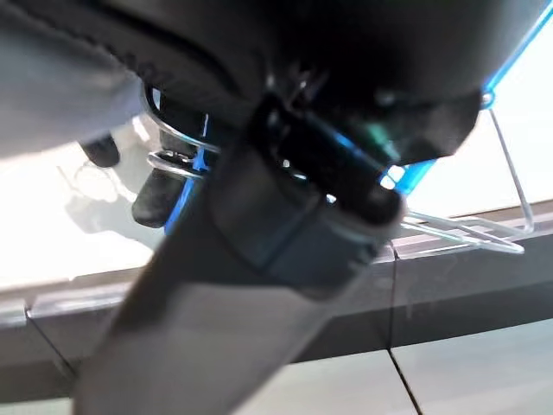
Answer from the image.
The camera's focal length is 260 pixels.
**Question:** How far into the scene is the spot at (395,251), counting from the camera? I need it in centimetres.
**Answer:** 54.4 centimetres

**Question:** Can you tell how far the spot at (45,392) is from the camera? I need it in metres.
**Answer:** 0.647 metres

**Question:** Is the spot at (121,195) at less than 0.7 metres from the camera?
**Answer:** yes

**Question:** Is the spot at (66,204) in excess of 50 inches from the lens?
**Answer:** no

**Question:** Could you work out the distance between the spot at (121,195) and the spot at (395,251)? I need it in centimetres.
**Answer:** 60.1 centimetres

